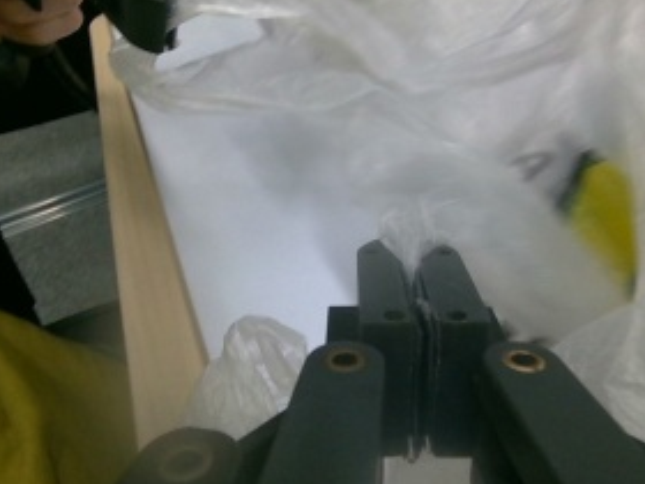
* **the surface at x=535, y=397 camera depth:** 6 cm
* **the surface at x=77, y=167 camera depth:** 150 cm
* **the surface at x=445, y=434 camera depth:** 8 cm
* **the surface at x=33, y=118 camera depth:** 142 cm
